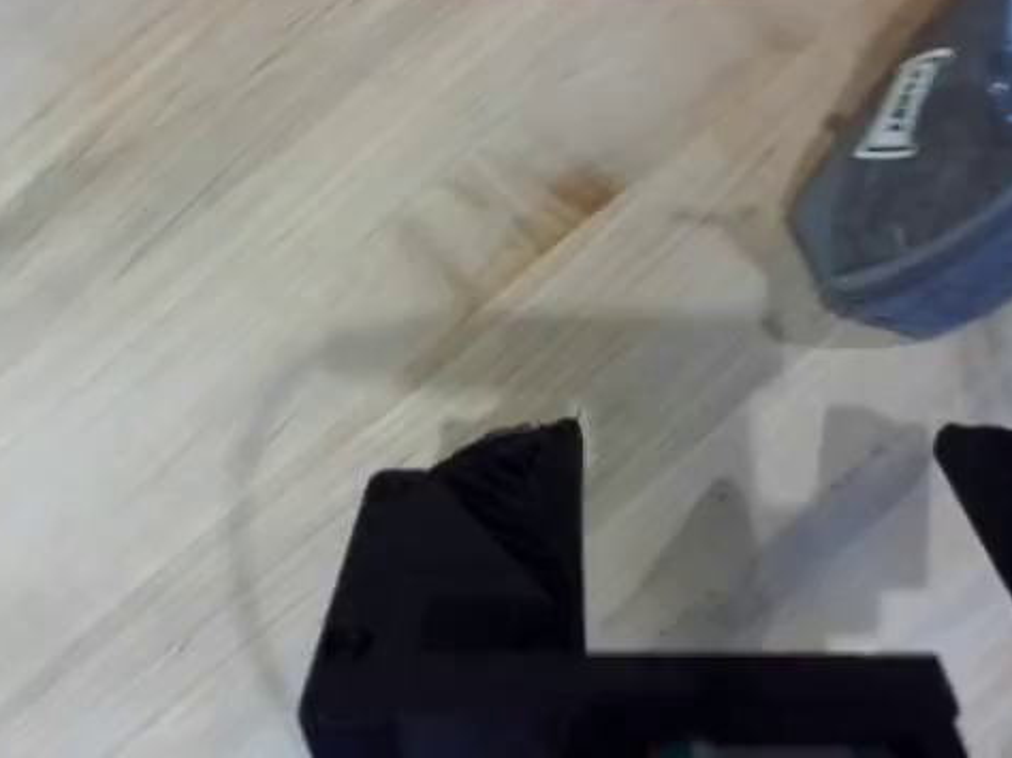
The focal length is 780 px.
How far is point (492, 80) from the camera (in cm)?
29.1
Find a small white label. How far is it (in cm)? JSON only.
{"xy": [887, 141], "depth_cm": 25.6}
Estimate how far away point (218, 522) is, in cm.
28.1
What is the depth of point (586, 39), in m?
0.293
